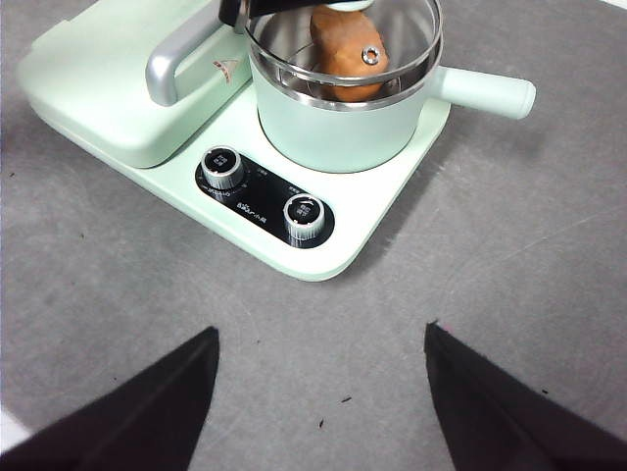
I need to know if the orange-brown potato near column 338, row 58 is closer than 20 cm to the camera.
No

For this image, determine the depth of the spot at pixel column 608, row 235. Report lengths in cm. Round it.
About 44 cm from the camera.

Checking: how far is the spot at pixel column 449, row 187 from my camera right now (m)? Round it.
The camera is 0.46 m from the spot at pixel column 449, row 187.

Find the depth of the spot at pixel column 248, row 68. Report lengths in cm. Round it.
42 cm or so.

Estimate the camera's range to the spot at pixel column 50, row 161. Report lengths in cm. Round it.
The camera is 46 cm from the spot at pixel column 50, row 161.

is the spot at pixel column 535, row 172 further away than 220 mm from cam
Yes

